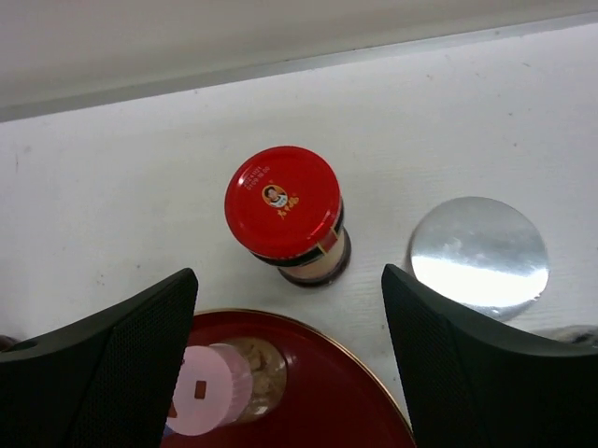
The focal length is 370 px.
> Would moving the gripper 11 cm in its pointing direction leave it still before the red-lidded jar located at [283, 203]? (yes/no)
no
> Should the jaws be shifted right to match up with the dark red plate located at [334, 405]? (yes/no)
yes
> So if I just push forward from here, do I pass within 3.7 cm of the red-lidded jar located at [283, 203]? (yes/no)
yes
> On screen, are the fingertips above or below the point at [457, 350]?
above
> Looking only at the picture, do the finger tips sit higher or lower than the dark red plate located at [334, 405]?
higher
